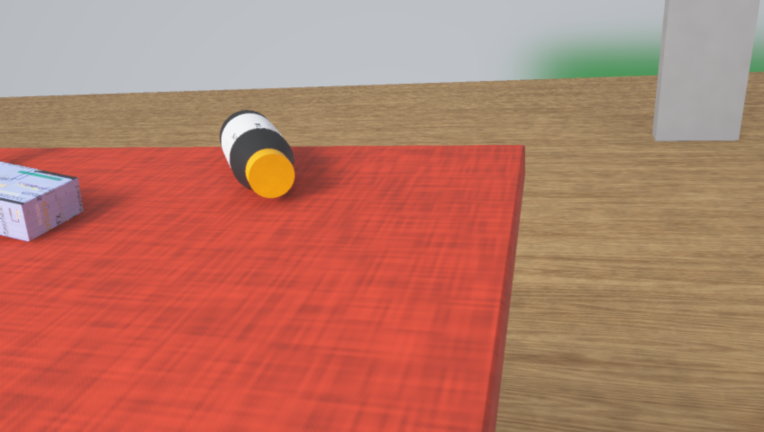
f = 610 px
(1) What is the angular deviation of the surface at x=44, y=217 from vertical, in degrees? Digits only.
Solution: 9
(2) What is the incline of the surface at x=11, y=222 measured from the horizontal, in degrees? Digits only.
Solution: 90
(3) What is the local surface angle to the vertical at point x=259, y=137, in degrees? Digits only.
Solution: 68
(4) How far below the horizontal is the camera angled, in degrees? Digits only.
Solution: 23
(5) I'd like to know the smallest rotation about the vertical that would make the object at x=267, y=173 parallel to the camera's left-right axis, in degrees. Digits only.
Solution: 70
